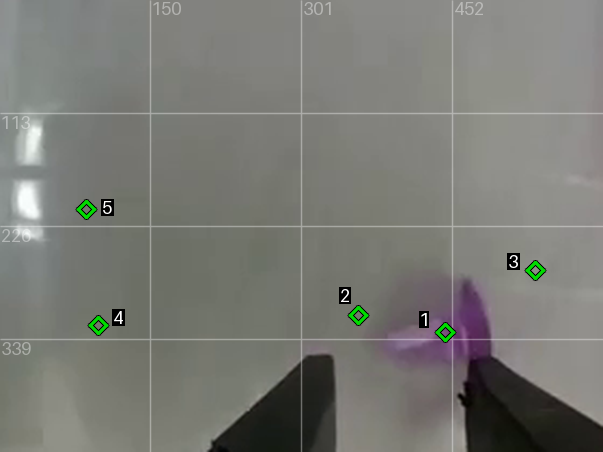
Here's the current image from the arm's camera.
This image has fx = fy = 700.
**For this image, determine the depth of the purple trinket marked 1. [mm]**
143 mm

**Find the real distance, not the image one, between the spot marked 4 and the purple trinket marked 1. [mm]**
68 mm

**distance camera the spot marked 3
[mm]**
147 mm

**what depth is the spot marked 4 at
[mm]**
130 mm

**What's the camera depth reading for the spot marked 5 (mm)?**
128 mm

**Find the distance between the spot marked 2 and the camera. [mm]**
140 mm

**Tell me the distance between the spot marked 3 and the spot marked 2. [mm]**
40 mm

